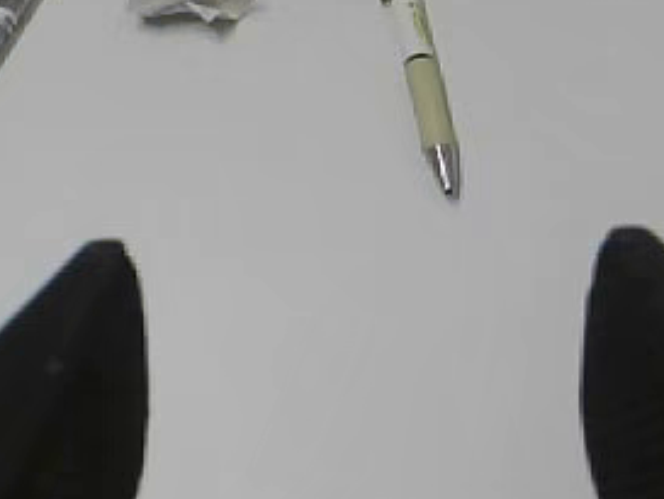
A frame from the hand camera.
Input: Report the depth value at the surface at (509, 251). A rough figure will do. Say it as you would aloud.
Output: Thirty-eight centimetres
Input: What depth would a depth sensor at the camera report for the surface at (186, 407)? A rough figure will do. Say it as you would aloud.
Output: Thirty-seven centimetres
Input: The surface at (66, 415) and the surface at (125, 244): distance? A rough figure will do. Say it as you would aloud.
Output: Thirty centimetres
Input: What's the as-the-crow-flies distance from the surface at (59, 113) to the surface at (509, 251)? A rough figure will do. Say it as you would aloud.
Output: Seventeen centimetres
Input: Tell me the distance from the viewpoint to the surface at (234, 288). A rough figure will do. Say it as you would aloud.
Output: Thirty-eight centimetres
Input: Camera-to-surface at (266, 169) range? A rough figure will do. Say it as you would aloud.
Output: Forty centimetres
